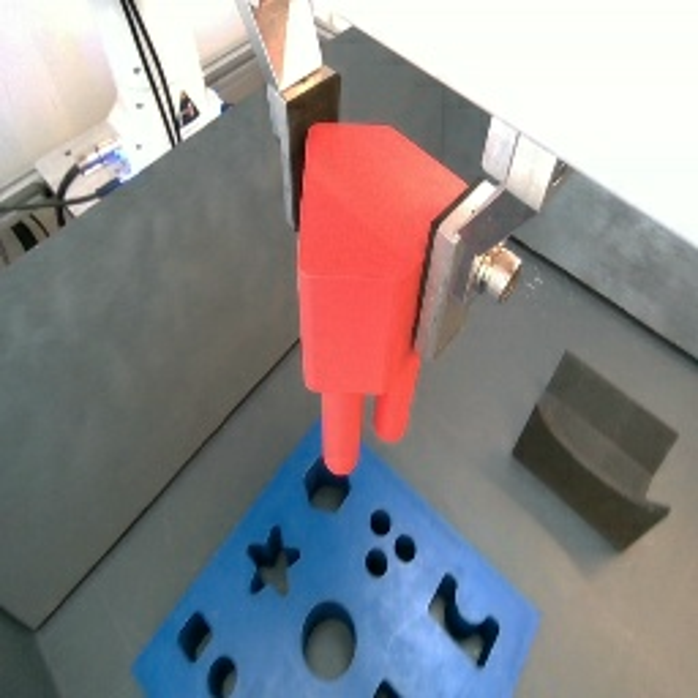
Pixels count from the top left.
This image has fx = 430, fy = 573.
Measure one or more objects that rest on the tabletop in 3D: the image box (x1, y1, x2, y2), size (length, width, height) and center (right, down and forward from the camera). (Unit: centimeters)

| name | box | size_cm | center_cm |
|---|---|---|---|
| black plastic block | [513, 352, 679, 551] | [11.8, 11.1, 6.6] | [25.0, 6.8, 43.1] |

